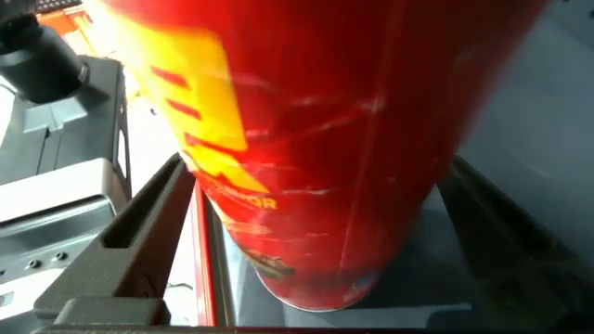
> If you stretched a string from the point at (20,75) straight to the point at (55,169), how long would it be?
4.6 inches
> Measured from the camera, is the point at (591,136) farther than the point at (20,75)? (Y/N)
N
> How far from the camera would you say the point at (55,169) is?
13.5 inches
